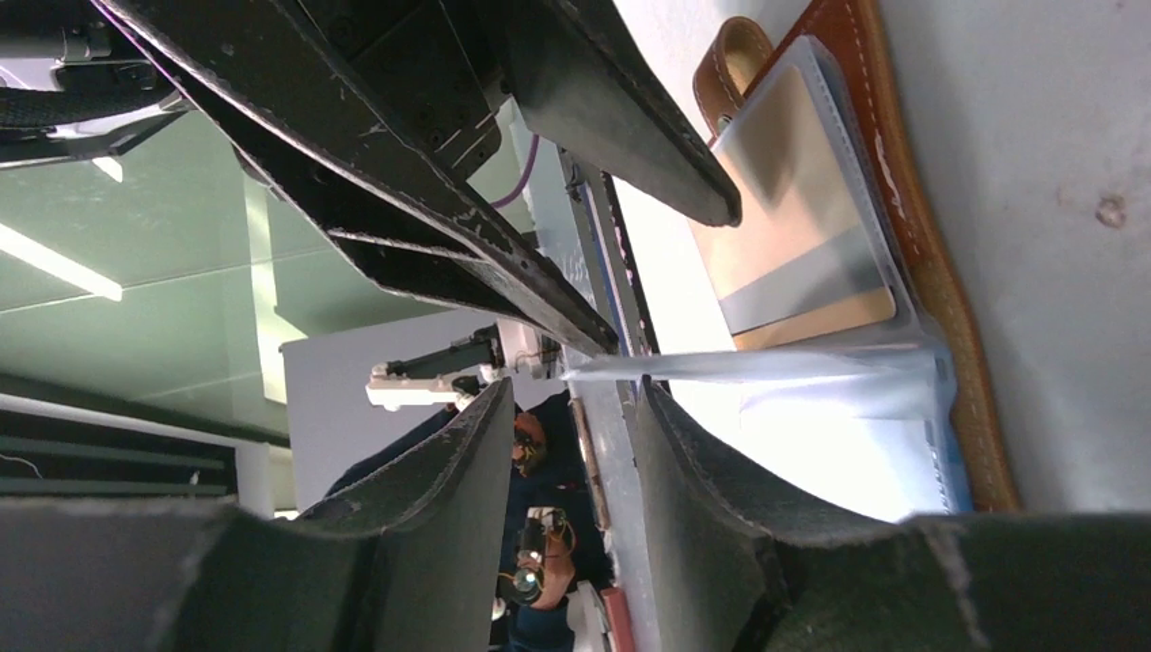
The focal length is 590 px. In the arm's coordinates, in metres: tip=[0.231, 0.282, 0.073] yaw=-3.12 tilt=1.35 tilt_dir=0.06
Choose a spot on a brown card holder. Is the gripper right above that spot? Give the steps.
Brown card holder: pixel (844, 26)
Spot straight below the gripper: (789, 350)
Offset right in the image ~ -0.022 m (as if seen from straight overhead; perspective puts the point's pixel right of the landing spot)
Offset up in the image ~ 0.076 m
Image right, in the arm's axes = (cos(yaw), sin(yaw)) = (cos(-3.12), sin(-3.12)) = (-1.000, -0.022)
Image up, in the arm's axes = (-sin(yaw), cos(yaw)) = (0.022, -1.000)
Move = offset right * image right + offset up * image up = -0.022 * (-1.000, -0.022) + 0.076 * (0.022, -1.000) = (0.024, -0.076) m
Target = tip + move = (0.231, 0.282) + (0.024, -0.076) = (0.255, 0.206) m
Length of the move = sqrt(0.024**2 + (-0.076)**2) = 0.080 m
Lined up (within 0.02 m)? 0.080 >= 0.02, so no
